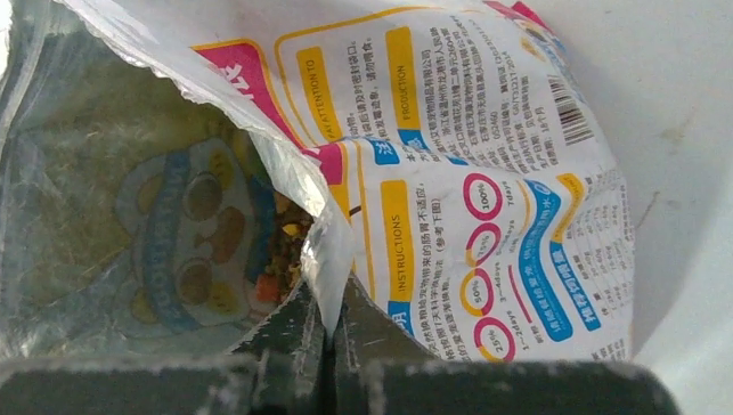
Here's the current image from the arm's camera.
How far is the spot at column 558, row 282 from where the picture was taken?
about 21.5 centimeters
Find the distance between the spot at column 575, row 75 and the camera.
about 32.9 centimeters
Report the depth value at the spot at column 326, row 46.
about 17.6 centimeters
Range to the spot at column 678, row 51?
about 29.7 centimeters
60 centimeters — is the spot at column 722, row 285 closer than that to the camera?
yes
